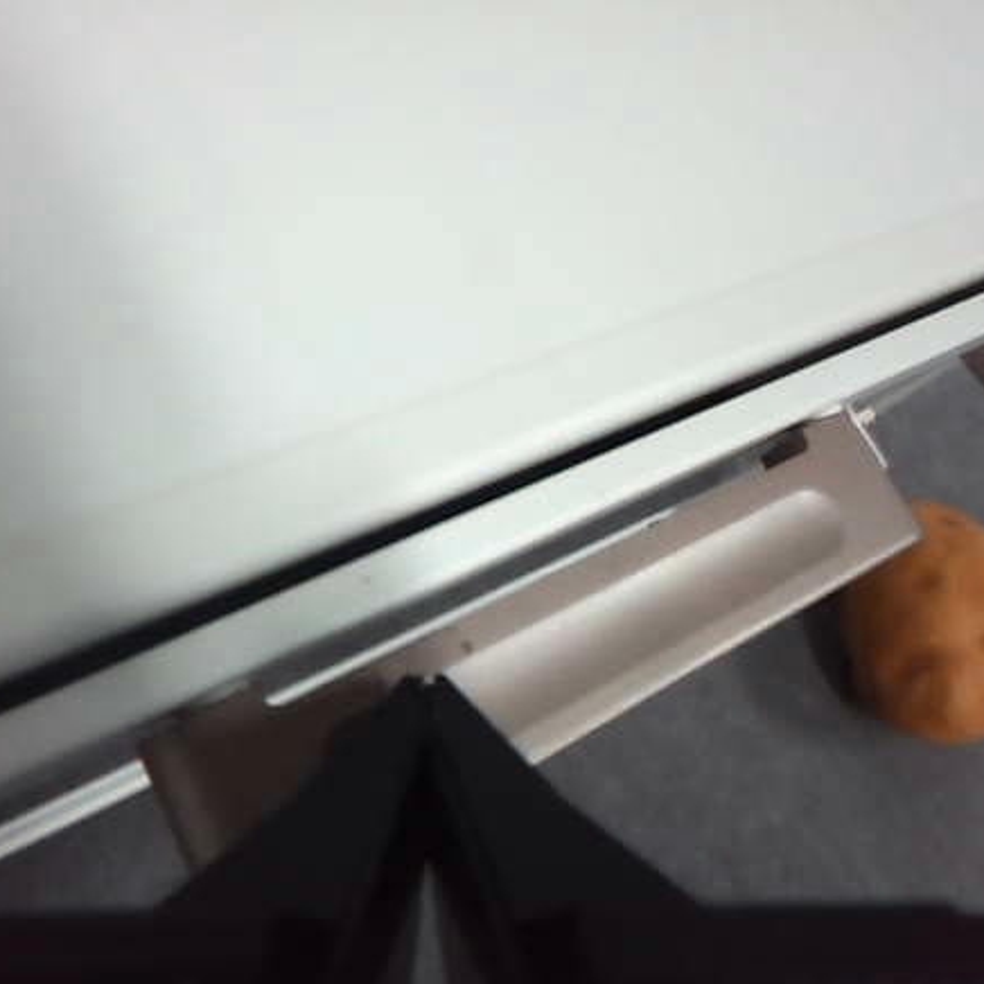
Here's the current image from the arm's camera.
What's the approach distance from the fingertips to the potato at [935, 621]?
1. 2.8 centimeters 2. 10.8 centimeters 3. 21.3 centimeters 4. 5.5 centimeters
3
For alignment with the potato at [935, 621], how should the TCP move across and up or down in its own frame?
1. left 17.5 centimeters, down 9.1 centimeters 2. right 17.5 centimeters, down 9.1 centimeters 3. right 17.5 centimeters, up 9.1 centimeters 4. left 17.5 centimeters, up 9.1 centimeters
2
